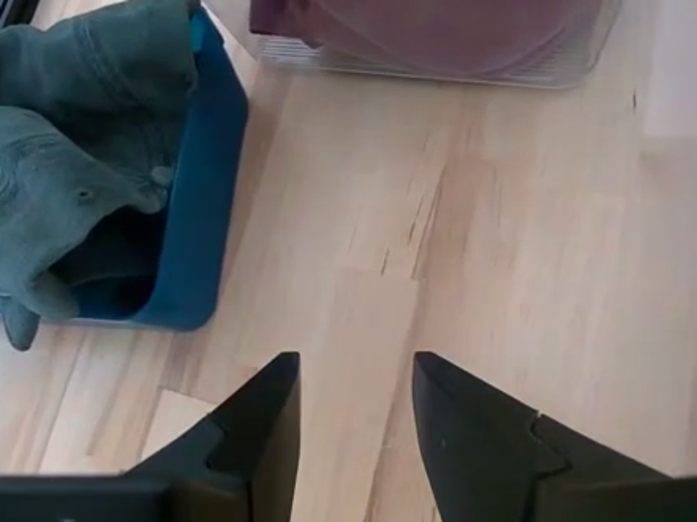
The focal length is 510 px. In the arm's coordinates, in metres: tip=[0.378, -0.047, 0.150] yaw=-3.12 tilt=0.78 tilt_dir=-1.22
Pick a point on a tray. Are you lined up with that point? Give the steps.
Tray: at (199, 238)
Going straight down, the gripper lands at: (434, 443)
Error right in the image ≈ -0.115 m
Error up in the image ≈ 0.110 m
Image right, in the arm's axes = (cos(yaw), sin(yaw)) = (cos(-3.12), sin(-3.12)) = (-1.000, -0.022)
Image up, in the arm's axes = (-sin(yaw), cos(yaw)) = (0.022, -1.000)
Move = error right × image right + error up × image up = -0.115 × (-1.000, -0.022) + 0.110 × (0.022, -1.000) = (0.117, -0.107) m
Goal = tip + move = (0.378, -0.047) + (0.117, -0.107) = (0.495, -0.154) m
Distance to move = √(0.117² + (-0.107)²) = 0.159 m
Lined up (within 0.02 m)? 0.159 ≥ 0.02, so no
